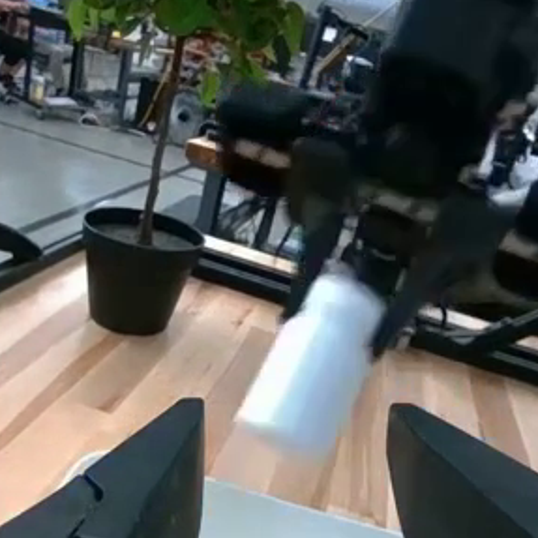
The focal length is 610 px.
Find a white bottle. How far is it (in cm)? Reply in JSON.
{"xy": [306, 388], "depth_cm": 24.8}
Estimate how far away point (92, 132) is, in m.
5.340
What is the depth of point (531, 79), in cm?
24.8
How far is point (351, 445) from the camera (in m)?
0.515
